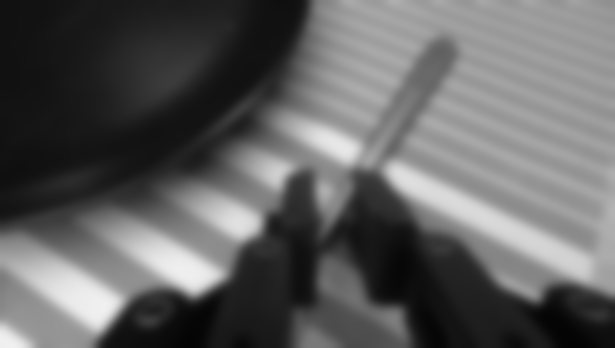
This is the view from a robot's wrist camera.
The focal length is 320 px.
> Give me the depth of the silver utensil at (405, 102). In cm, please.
13.0
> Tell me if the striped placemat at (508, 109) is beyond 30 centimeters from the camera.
No.
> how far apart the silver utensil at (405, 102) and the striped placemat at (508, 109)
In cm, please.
4.7
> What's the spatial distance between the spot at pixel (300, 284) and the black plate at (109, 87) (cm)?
11.3
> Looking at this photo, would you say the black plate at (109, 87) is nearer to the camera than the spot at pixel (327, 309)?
No.
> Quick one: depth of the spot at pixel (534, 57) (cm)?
14.9
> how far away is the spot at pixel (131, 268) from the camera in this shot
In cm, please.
10.4
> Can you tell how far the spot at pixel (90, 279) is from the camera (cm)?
10.2
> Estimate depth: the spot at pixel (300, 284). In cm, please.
7.1
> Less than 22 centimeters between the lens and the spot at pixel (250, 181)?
Yes.
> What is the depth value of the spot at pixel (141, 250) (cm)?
10.7
